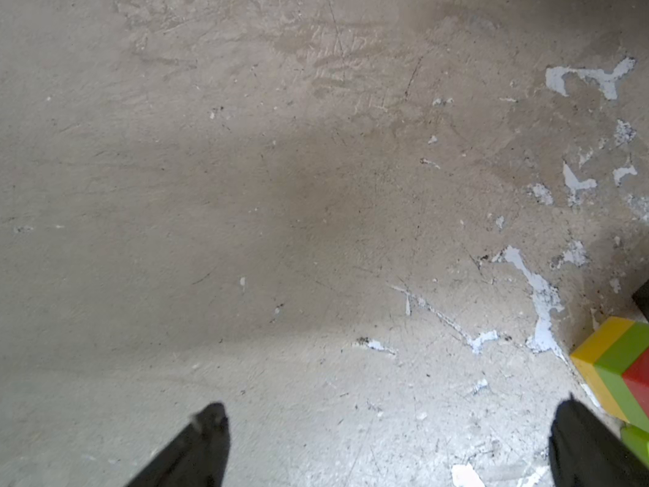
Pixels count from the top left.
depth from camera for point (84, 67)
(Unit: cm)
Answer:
20.9 cm
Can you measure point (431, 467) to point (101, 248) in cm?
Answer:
17.7 cm
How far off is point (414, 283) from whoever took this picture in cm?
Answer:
20.3 cm
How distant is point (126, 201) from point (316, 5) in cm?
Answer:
12.9 cm
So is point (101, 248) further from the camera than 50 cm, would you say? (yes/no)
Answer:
no
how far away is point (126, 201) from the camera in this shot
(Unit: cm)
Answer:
20.6 cm
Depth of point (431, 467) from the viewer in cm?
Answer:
19.9 cm
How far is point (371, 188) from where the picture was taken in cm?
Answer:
20.5 cm
